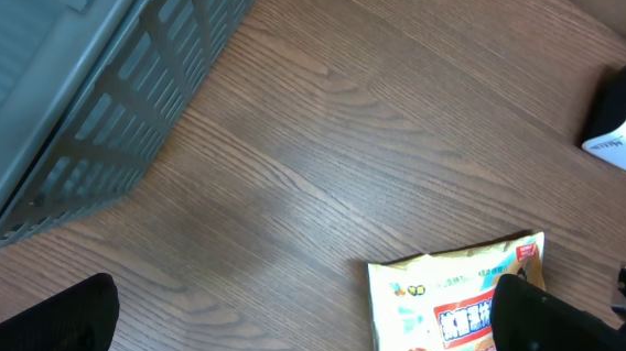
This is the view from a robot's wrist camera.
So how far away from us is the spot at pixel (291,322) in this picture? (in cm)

38.4 cm

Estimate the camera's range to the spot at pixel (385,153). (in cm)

41.3 cm

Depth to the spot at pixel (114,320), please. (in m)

0.090 m

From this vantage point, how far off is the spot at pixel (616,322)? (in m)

0.445 m

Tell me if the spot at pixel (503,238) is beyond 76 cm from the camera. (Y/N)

N

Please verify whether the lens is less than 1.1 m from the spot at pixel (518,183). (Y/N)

Y

